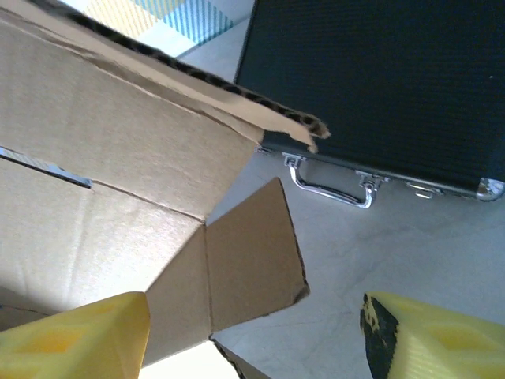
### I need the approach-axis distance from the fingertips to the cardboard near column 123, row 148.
4.1 centimeters

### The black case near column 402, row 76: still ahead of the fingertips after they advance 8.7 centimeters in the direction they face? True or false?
True

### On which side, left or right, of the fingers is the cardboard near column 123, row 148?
Left

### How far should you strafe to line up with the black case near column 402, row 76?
12.9 centimeters right

